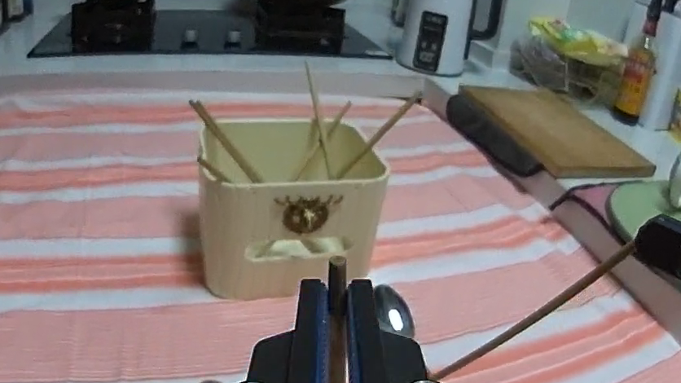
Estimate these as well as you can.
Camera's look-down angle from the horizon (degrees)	31
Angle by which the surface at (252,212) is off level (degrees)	89
